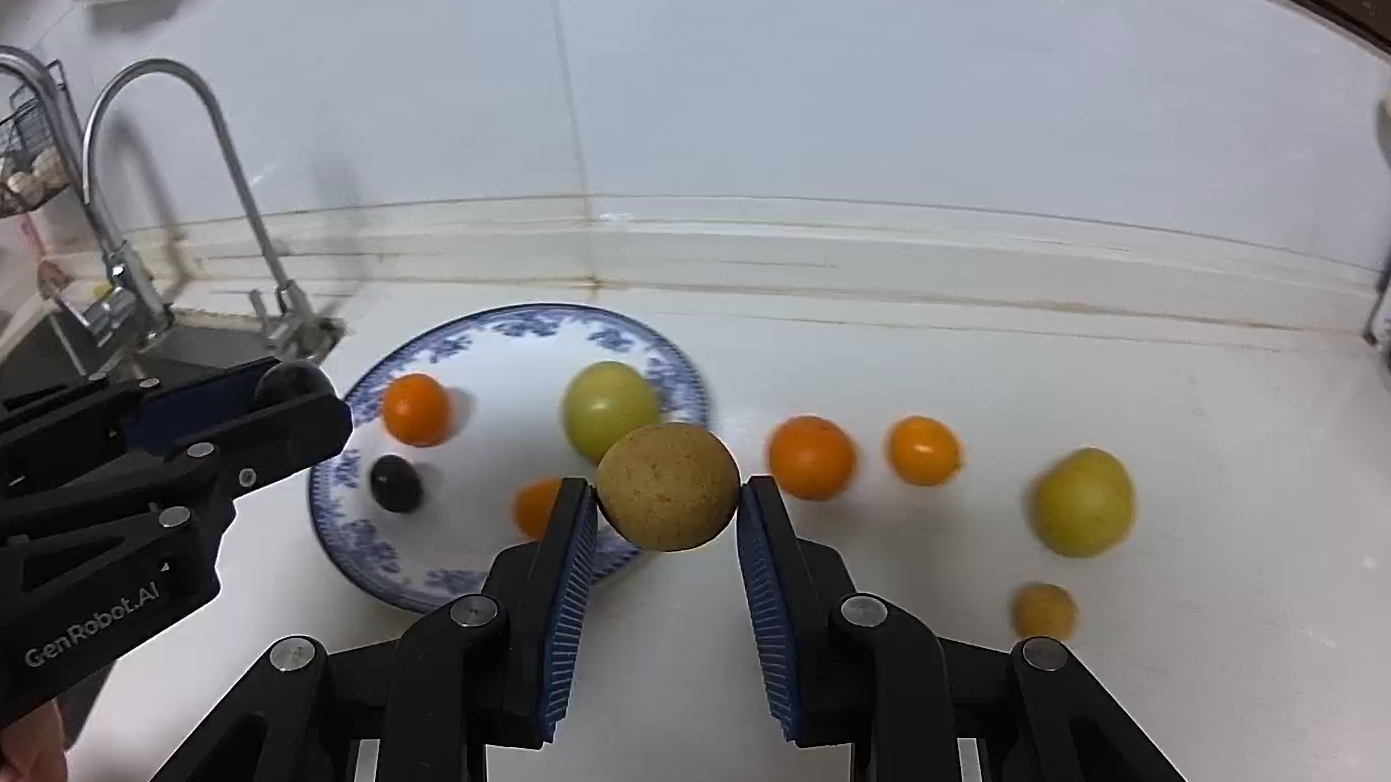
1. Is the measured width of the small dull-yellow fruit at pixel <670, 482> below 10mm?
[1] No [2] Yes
1
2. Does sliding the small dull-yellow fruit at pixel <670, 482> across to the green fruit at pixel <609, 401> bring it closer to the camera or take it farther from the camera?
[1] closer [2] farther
2
